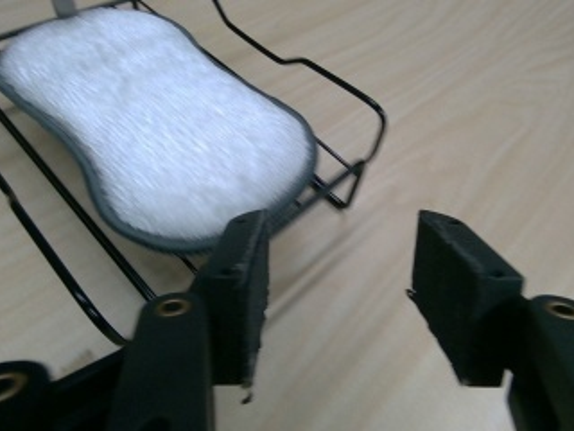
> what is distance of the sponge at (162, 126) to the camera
about 6.9 in
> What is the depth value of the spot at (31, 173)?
about 8.5 in
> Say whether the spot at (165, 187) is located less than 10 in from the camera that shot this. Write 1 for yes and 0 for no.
1
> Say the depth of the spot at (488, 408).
about 6.5 in
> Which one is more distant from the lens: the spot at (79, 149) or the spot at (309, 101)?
the spot at (309, 101)
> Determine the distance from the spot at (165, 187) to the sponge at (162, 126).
about 1.3 in
